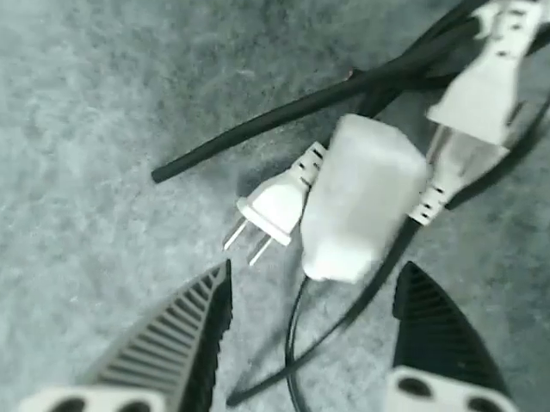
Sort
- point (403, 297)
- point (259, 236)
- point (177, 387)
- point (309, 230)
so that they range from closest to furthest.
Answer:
point (177, 387)
point (403, 297)
point (309, 230)
point (259, 236)

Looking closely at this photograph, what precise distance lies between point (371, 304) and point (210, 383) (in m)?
0.092

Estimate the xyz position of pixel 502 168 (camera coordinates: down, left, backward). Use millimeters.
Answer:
(-14, -83, -143)

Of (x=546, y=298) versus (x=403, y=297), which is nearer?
(x=403, y=297)

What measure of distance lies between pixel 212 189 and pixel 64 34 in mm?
79

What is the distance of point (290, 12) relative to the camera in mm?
138

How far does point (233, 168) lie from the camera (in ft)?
0.507

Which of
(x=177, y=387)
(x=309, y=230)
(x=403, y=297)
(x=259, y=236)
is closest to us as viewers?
(x=177, y=387)

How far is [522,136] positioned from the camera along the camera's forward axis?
0.477 feet

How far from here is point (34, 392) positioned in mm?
192

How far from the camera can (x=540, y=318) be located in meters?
0.167

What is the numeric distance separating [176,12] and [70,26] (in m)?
0.040

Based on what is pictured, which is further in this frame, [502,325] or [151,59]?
[502,325]

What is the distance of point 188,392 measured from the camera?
79 millimetres

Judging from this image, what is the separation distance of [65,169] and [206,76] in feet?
0.228

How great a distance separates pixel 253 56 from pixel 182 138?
0.041 metres

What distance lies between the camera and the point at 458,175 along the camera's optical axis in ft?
0.457

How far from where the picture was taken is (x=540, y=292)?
0.164 m

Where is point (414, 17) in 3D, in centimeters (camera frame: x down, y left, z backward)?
(-6.6, -4.9, -13.6)

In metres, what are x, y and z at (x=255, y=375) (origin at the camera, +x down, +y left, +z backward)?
(0.080, 0.009, -0.183)

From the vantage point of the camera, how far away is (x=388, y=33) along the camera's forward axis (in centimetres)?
13.8

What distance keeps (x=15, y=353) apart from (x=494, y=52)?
0.235 meters
